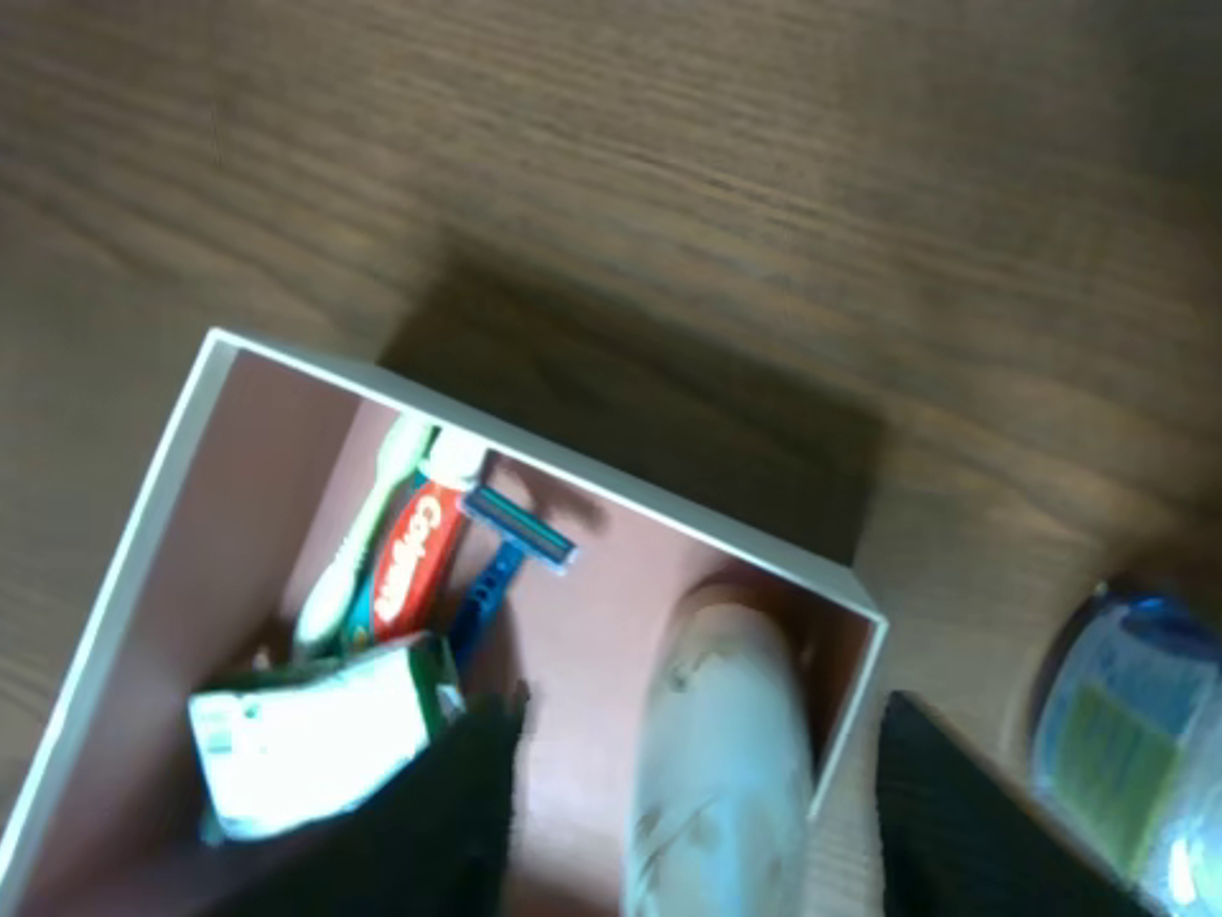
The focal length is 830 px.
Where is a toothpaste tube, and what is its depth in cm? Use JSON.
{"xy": [390, 602], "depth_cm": 28.5}
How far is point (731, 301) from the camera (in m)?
0.294
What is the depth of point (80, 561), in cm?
31.6
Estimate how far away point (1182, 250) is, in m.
0.280
